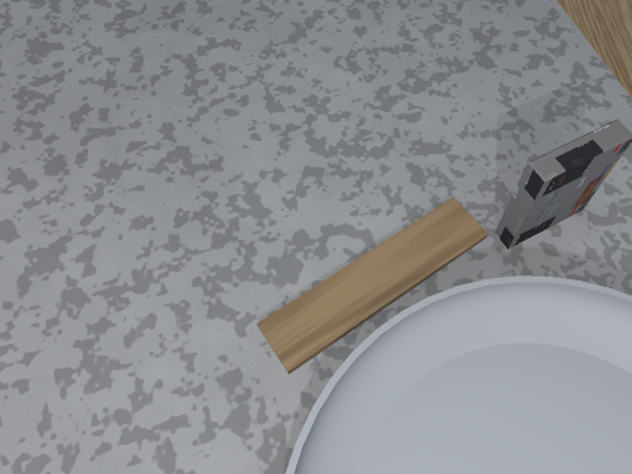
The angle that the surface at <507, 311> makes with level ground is 33 deg.
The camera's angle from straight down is 29 deg.
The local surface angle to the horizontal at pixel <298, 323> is 0 deg.
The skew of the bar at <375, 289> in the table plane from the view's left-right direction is 33 deg.
